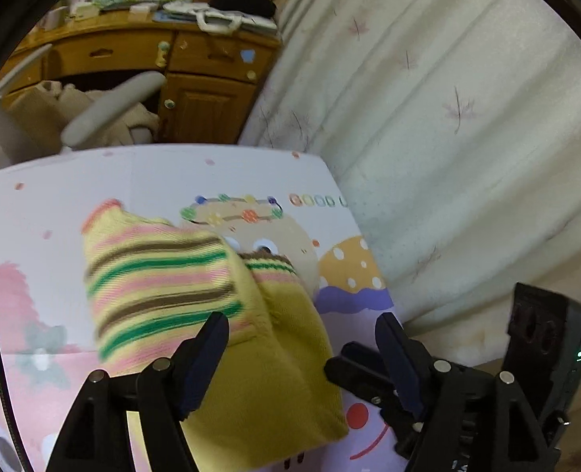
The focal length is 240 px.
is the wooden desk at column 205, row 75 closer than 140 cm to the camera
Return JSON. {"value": true}
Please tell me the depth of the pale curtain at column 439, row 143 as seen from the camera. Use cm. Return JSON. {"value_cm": 29.0}
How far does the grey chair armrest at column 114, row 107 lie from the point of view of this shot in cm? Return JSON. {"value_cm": 28.2}
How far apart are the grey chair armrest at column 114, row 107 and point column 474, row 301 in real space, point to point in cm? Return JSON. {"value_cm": 63.2}
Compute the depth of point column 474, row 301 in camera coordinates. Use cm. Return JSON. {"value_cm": 26.8}
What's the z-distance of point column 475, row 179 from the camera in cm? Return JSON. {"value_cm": 27.2}
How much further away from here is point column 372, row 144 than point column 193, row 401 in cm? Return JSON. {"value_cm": 31.3}
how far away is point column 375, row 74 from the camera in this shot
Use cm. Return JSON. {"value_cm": 41.1}
